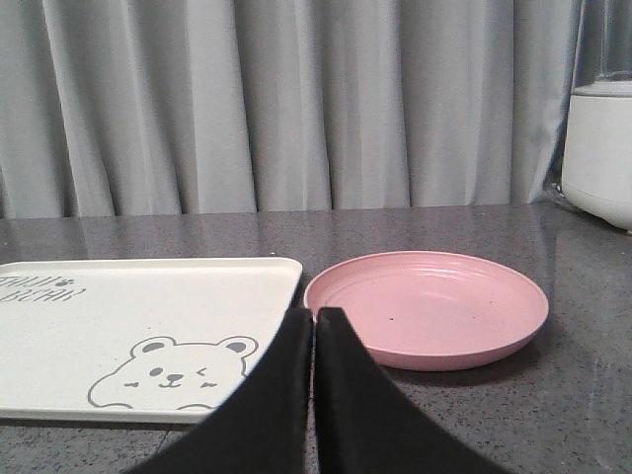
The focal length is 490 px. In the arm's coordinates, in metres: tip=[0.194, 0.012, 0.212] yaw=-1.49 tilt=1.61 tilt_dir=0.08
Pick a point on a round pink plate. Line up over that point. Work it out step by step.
Round pink plate: pixel (425, 310)
Going straight down, the gripper lands: below the image
Offset right in the image ≈ 0.091 m
Offset up in the image ≈ 0.280 m
Image right, in the arm's axes = (cos(yaw), sin(yaw)) = (cos(-1.49), sin(-1.49)) = (0.081, -0.997)
Image up, in the arm's axes = (-sin(yaw), cos(yaw)) = (0.997, 0.081)
Move = offset right · image right + offset up · image up = 0.091 · (0.081, -0.997) + 0.280 · (0.997, 0.081) = (0.287, -0.068) m
Goal = tip + move = (0.194, 0.012) + (0.287, -0.068) = (0.481, -0.056) m
Distance to move = √(0.287² + (-0.068)²) = 0.295 m
Lined up to begin with (within 0.02 m)? 0.295 ≥ 0.02, so no
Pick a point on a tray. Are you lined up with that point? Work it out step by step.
Tray: pixel (109, 340)
Going straight down, the gripper lands: below the image
Offset right in the image ≈ -0.185 m
Offset up in the image ≈ 0.266 m
Image right, in the arm's axes = (cos(yaw), sin(yaw)) = (cos(-1.49), sin(-1.49)) = (0.081, -0.997)
Image up, in the arm's axes = (-sin(yaw), cos(yaw)) = (0.997, 0.081)
Move = offset right · image right + offset up · image up = -0.185 · (0.081, -0.997) + 0.266 · (0.997, 0.081) = (0.250, 0.206) m
Goal = tip + move = (0.194, 0.012) + (0.250, 0.206) = (0.444, 0.218) m
Distance to move = √(0.250² + 0.206²) = 0.324 m
Lined up (within 0.02 m)? 0.324 ≥ 0.02, so no
